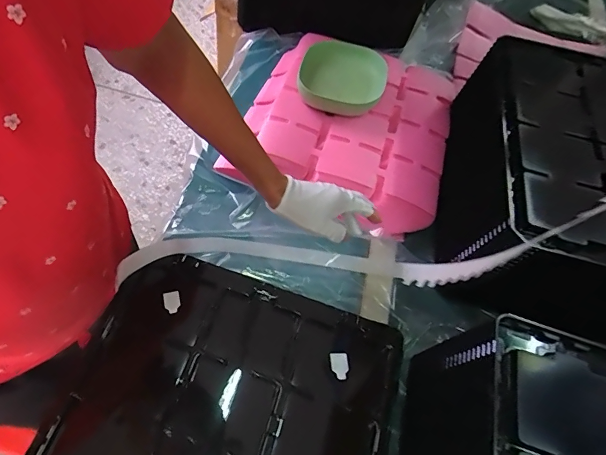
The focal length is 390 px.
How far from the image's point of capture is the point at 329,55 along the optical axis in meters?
0.700

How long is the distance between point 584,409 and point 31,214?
0.500m

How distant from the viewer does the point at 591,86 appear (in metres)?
0.651

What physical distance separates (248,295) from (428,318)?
0.863 feet

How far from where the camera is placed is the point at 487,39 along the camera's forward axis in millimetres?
941

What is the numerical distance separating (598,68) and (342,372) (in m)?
0.611

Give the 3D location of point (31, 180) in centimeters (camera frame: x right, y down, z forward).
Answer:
(-17.2, -3.0, 22.7)

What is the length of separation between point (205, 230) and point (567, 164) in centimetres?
48.4

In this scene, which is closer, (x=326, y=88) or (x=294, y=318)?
(x=294, y=318)

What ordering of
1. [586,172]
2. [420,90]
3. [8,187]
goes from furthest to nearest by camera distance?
1. [420,90]
2. [586,172]
3. [8,187]

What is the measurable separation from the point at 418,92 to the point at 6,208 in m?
0.687

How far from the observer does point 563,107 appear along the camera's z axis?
609 mm

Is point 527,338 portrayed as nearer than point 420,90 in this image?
Yes

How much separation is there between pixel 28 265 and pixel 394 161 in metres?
0.541

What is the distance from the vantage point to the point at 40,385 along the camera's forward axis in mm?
489

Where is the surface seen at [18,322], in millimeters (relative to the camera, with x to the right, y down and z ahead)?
(-237, 79, 297)

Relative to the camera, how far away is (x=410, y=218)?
617 mm

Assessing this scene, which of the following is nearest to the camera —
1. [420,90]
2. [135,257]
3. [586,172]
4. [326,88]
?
[135,257]

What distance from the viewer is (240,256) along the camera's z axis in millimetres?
562

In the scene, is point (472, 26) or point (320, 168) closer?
point (320, 168)

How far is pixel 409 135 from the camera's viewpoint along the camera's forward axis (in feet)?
2.265

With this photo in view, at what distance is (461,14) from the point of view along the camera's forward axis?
85.2 cm

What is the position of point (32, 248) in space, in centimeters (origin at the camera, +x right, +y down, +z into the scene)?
(-19.5, 1.5, 25.9)
